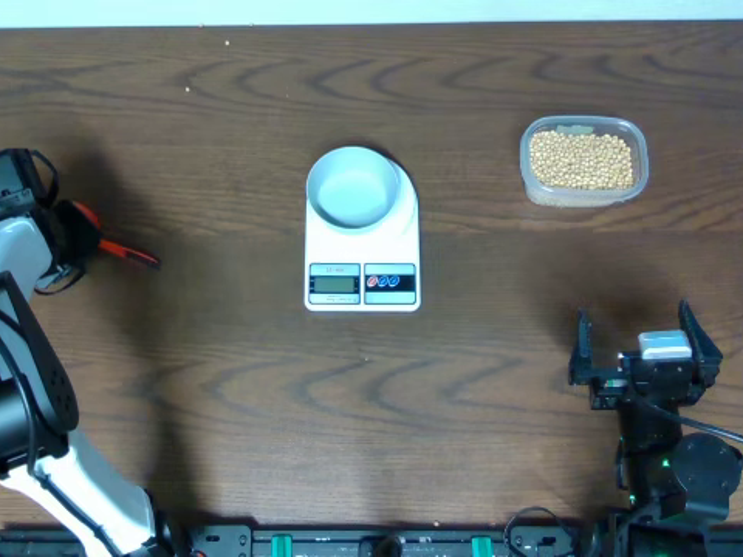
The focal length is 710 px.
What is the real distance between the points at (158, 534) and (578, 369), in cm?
45.0
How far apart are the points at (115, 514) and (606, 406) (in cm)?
49.8
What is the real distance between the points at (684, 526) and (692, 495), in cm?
7.1
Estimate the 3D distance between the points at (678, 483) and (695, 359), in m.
0.167
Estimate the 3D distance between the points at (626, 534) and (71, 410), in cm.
49.5
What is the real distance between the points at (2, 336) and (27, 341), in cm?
1.7
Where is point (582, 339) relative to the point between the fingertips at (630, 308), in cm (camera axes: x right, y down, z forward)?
-5.9, 3.1, -2.2
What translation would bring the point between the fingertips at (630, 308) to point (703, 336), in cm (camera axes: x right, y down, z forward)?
4.8, 2.5, -5.4
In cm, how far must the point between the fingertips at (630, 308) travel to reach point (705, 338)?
7.9
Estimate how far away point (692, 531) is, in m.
0.642
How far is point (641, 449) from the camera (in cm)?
67.2
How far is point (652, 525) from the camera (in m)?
0.649
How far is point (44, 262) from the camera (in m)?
0.673
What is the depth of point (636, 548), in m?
0.626
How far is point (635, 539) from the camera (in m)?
0.633
